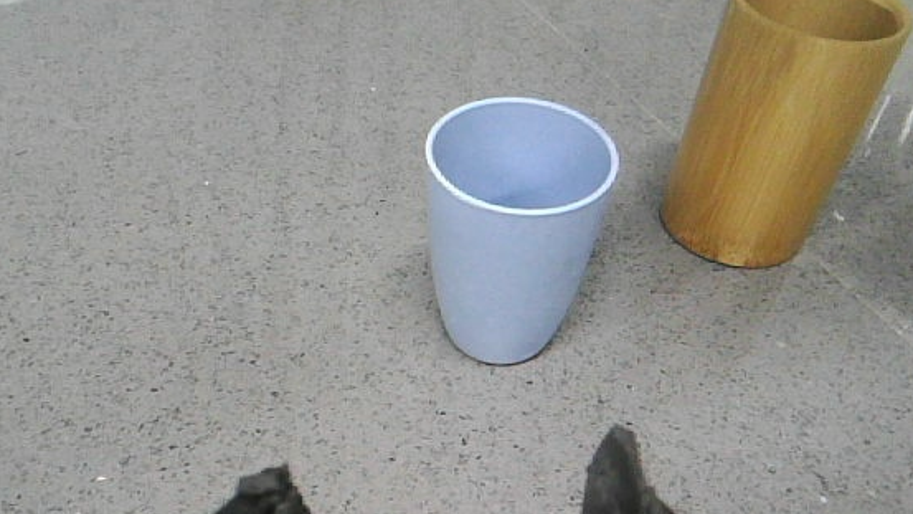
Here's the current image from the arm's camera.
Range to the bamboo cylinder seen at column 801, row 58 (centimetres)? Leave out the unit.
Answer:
35.8
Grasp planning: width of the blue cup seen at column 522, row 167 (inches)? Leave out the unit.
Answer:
2.7
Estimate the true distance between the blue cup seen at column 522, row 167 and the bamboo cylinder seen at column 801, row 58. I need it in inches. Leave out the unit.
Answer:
5.1
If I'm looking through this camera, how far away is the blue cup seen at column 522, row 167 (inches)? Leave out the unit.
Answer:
14.6
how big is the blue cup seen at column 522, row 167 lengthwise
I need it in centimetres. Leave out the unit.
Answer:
11.9
